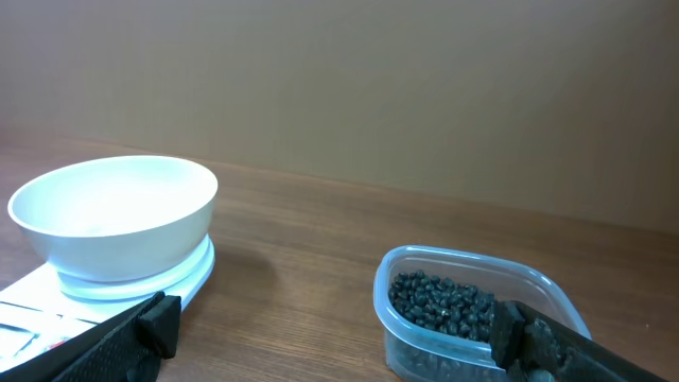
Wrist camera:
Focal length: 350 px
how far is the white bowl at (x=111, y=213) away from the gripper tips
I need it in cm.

37.7 centimetres

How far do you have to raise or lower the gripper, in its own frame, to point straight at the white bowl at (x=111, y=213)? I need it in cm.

10.9 centimetres down

